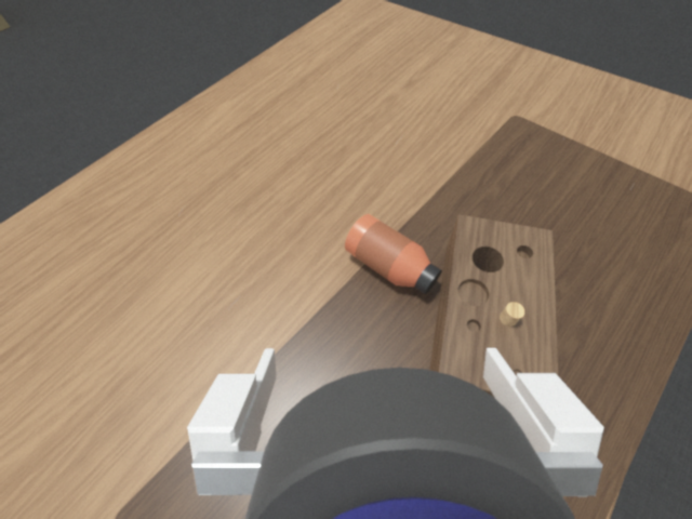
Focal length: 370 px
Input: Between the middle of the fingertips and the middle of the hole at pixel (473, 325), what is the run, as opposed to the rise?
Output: around 4.3 inches
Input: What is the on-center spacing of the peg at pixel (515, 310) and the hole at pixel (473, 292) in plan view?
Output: around 1.4 inches
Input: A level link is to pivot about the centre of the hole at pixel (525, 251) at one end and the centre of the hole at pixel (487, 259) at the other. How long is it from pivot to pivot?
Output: around 1.4 inches
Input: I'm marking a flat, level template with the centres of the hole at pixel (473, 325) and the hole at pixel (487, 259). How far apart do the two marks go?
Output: around 2.7 inches
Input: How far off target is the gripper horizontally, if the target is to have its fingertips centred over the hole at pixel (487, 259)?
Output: around 6.7 inches
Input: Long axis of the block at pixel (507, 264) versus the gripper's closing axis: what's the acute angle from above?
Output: around 76 deg
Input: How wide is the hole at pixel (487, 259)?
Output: around 1.1 inches
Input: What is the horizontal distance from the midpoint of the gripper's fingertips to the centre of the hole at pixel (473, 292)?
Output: around 5.2 inches
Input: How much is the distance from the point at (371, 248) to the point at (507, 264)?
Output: around 5.1 inches
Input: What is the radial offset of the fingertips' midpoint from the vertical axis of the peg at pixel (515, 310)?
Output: around 5.4 inches
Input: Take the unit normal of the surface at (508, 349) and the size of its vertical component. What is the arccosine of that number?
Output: around 0 deg
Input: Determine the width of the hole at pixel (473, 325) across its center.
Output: around 0.5 inches
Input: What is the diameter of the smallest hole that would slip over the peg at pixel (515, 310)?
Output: around 0.6 inches
